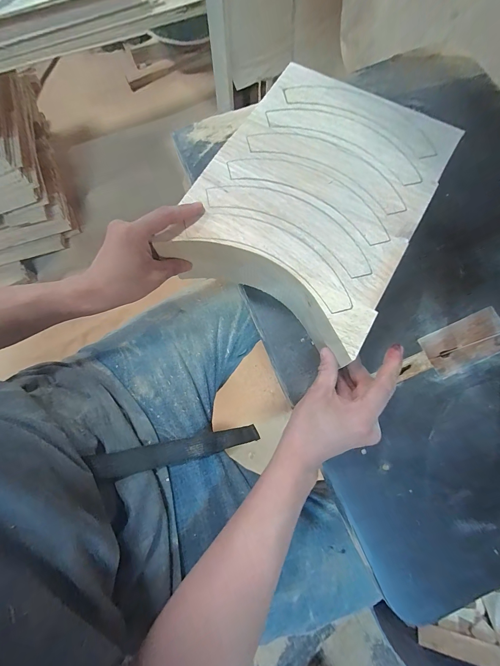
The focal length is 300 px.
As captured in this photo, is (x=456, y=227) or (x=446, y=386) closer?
(x=446, y=386)

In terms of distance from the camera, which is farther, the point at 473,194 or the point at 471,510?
the point at 473,194

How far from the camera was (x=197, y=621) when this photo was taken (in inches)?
9.00

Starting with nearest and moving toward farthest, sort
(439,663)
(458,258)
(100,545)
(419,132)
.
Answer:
(100,545)
(419,132)
(458,258)
(439,663)

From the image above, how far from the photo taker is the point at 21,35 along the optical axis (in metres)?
0.74

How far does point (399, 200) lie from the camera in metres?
0.34

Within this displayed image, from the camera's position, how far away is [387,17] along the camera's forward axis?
112.1 cm

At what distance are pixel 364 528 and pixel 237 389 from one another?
812mm

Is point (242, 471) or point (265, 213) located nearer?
point (265, 213)

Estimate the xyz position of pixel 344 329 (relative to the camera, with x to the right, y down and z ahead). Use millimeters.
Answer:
(93, -3, 300)

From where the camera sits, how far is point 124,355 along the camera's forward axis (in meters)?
0.38

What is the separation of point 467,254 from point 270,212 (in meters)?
0.29

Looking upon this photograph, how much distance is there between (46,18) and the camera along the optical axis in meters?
0.74

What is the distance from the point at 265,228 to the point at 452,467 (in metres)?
0.34

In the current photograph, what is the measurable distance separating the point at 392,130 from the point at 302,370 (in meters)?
0.31

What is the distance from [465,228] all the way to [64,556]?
1.880 ft

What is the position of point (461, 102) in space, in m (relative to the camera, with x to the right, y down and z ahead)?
(0.352, -0.383, 0.505)

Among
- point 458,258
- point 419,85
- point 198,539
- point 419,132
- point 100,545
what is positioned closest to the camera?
point 100,545

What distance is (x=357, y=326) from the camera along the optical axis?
0.30 m

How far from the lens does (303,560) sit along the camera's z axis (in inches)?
13.15

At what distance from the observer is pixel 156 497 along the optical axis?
0.983 feet

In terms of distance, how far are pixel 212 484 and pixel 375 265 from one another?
300 millimetres

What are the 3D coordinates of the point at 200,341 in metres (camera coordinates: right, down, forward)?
(-0.069, 0.012, 0.422)
